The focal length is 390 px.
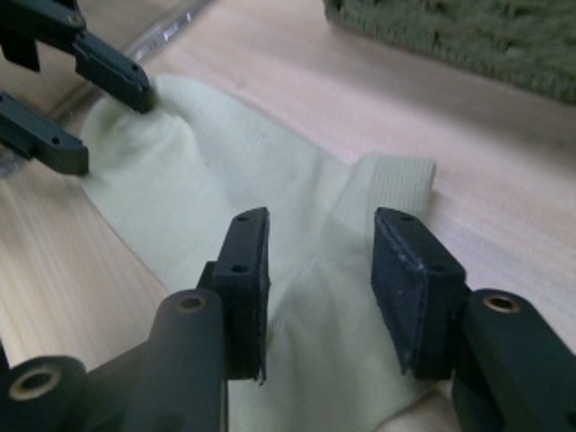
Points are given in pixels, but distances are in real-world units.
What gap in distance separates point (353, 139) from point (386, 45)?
0.052 m

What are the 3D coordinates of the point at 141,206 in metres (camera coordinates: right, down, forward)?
(-0.064, -0.004, 0.169)

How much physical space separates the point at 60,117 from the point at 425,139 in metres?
0.204

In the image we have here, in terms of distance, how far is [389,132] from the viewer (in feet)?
0.477

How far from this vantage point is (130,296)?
0.480 ft

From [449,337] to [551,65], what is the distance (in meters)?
0.099

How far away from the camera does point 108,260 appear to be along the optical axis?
159 millimetres

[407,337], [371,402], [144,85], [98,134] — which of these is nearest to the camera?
[407,337]

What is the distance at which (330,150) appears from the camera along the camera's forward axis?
15.0 cm

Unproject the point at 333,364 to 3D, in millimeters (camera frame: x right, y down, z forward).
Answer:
(13, 42, 111)

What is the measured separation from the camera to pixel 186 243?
15.0cm

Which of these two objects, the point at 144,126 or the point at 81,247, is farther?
the point at 144,126

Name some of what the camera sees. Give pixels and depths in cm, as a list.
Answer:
- sock (204, 189): 16.1 cm

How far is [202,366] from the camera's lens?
0.055 m

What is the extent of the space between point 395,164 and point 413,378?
6.9 centimetres

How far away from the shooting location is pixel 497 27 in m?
0.125

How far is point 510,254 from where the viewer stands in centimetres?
11.0

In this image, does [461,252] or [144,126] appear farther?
[144,126]
